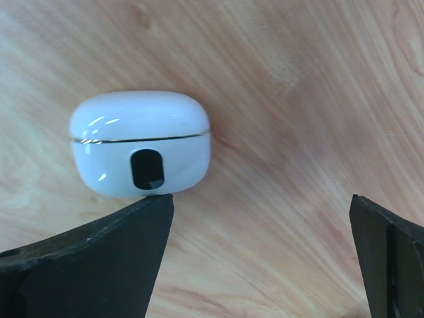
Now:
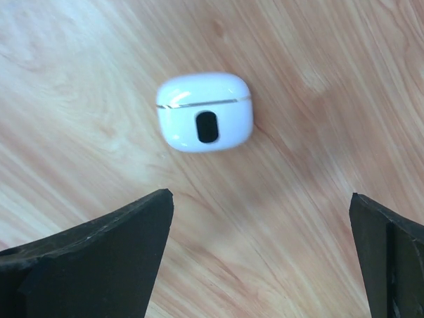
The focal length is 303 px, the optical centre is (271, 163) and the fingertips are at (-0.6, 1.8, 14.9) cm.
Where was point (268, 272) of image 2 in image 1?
[254, 291]
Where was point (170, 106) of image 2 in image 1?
[94, 141]
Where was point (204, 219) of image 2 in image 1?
[173, 258]
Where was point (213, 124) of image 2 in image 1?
[157, 167]
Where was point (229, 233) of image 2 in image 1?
[205, 265]
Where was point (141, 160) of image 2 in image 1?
[69, 209]
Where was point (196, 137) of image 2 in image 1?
[132, 183]
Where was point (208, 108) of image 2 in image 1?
[149, 147]
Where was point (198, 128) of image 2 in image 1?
[135, 173]
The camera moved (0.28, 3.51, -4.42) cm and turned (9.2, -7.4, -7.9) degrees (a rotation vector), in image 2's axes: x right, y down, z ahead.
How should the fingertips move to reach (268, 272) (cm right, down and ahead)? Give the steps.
Same point in image 1: (254, 291)
Lens distortion: small
Corrected for the turn = (254, 291) rotated by (-9.2, 7.4, 7.9) degrees = (271, 351)
Parallax in y = 351 - 272 = 79 px
Pixels from centre = 351 - 163 = 188 px
Depth = (focal length · move down - pixels from centre · move ahead) / parallax = (303 · 3.51 - 188 · (-4.42)) / 79 = (1063.53 - (-830.96)) / 79 = 1894.49 / 79 = 24.0 cm
Right of the camera = (x - centre x) · depth / focal length = (268 - 271) · 24.0 / 303 = -0.2 cm
Down from the camera = (y - centre y) · depth / focal length = (272 - 163) · 24.0 / 303 = 8.6 cm
From the fingertips = (right, down, depth) - fingertips = (-0.2, 8.6, 24.0) - (-0.6, 1.8, 14.9) = (0.4, 6.8, 9.1) cm
Between the fingers? no
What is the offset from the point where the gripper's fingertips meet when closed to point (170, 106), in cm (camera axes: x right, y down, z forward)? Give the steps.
Same point in image 1: (94, 141)
Lens distortion: small
Corrected for the turn = (94, 141) rotated by (-9.2, 7.4, 7.9) degrees = (145, 170)
Parallax in y = 170 - 106 = 64 px
Pixels from centre = 170 - 163 = 7 px
Depth = (focal length · move down - pixels from centre · move ahead) / parallax = (303 · 3.51 - 7 · (-4.42)) / 64 = (1063.53 - (-30.94)) / 64 = 1094.47 / 64 = 17.1 cm
Right of the camera = (x - centre x) · depth / focal length = (170 - 271) · 17.1 / 303 = -5.7 cm
Down from the camera = (y - centre y) · depth / focal length = (106 - 163) · 17.1 / 303 = -3.2 cm
From the fingertips = (right, down, depth) - fingertips = (-5.7, -3.2, 17.1) - (-0.6, 1.8, 14.9) = (-5.1, -5.0, 2.2) cm
Between the fingers? no
